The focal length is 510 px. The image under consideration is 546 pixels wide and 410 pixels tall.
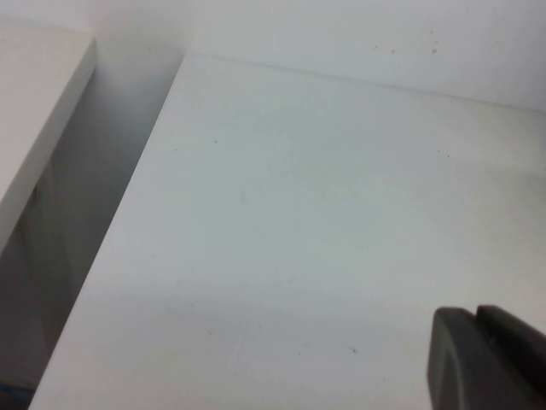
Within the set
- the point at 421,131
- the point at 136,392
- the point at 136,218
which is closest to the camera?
the point at 136,392

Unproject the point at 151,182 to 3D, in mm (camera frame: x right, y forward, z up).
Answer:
(-93, 403, 23)

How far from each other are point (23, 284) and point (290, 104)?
1.607ft

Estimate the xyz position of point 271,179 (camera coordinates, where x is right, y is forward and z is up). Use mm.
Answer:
(2, 430, 27)

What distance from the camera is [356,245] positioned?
381 millimetres

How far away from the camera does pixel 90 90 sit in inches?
23.94

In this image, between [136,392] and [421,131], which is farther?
[421,131]

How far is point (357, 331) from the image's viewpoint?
12.57 inches

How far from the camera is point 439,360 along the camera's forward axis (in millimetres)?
105

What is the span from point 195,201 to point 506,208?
0.264 meters

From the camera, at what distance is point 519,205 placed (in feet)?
1.478

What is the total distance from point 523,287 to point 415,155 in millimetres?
170

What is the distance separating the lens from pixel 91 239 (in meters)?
0.763

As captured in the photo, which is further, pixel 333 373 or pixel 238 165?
pixel 238 165

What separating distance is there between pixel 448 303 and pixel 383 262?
51mm

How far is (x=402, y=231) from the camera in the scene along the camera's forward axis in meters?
0.402

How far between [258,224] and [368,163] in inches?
5.60

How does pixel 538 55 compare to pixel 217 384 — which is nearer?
pixel 217 384

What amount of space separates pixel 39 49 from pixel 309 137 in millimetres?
295

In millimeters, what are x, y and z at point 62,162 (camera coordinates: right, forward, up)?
(-269, 675, 64)

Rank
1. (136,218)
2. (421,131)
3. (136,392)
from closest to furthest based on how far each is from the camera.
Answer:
(136,392) → (136,218) → (421,131)

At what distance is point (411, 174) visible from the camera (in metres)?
0.468

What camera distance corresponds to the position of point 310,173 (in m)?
0.446
